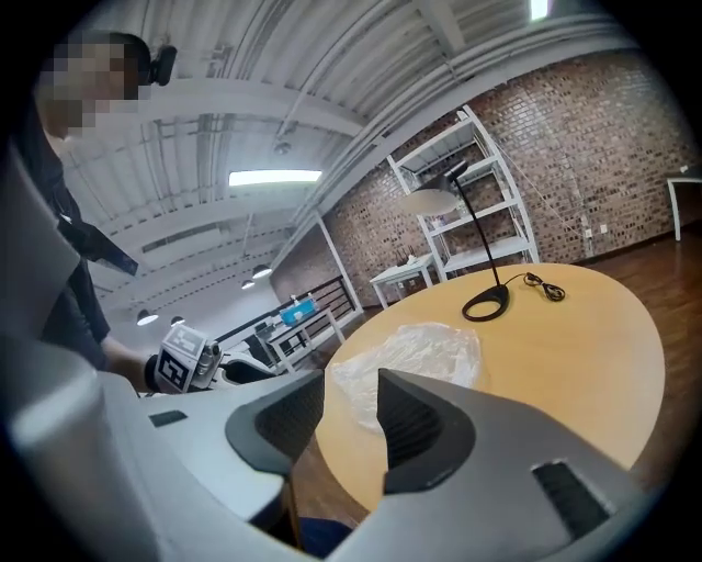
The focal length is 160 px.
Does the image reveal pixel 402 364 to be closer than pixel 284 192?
Yes

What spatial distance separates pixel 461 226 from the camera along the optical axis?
6.109 ft

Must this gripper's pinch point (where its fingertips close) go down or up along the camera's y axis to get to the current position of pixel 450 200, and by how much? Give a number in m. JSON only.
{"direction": "up", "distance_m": 0.264}

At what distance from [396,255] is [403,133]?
1.872 metres

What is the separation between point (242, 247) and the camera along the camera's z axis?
3.301 metres

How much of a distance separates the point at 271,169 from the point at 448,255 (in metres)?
2.365

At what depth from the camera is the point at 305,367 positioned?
87.98 inches

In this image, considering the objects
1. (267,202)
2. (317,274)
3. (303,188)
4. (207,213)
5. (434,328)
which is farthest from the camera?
(317,274)

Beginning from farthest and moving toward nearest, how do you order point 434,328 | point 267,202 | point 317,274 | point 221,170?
point 317,274, point 267,202, point 221,170, point 434,328

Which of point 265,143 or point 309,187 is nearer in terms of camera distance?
point 265,143

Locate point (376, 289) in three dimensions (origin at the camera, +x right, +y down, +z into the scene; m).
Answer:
(0.326, 0.073, 2.241)

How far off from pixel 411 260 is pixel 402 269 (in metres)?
0.169

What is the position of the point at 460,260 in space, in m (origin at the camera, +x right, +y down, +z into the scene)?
(1.207, -0.262, 1.663)

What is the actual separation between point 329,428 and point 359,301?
3.354m

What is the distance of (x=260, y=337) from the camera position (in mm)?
1790

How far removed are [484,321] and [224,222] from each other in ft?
12.198

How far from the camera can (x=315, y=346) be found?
276.9 cm

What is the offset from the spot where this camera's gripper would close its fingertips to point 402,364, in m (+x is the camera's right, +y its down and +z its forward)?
(0.138, 0.164, 0.301)

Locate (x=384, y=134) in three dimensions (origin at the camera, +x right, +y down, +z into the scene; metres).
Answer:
(0.469, -2.227, 1.941)

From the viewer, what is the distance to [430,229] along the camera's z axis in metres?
2.175

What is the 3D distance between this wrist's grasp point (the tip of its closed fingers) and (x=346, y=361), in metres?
0.504

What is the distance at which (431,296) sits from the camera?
2.519 feet

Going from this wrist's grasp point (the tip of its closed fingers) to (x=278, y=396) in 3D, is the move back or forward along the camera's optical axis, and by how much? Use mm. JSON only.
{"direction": "back", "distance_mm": 44}

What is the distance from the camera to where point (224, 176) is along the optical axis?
164.3 cm

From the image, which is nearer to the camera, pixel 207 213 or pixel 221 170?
pixel 221 170

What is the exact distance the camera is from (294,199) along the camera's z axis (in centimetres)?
291.1

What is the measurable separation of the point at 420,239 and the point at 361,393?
7.728ft
